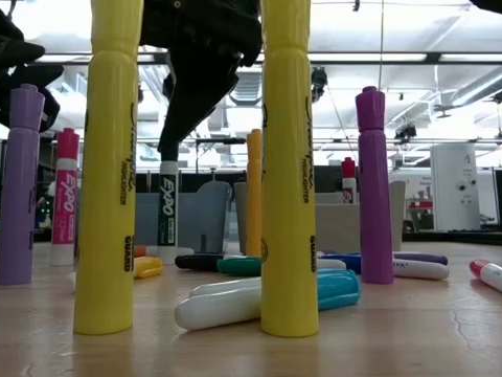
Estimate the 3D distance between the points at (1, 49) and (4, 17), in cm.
9.6
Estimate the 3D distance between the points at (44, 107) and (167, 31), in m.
0.229
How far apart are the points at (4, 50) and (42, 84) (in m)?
0.041
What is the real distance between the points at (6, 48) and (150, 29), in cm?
14.0
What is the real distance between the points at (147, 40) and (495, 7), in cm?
39.0
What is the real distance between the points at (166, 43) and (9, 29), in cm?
20.4
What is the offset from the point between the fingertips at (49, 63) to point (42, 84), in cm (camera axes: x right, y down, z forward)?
-1.5, 1.7, 1.3
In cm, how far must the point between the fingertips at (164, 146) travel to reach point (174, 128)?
2.7
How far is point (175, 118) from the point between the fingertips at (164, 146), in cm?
3.3
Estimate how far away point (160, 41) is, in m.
0.334
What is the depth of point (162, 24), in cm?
30.4
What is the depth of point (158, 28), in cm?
31.2
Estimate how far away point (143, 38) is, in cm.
33.1
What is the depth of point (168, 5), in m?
0.286
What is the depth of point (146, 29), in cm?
31.5
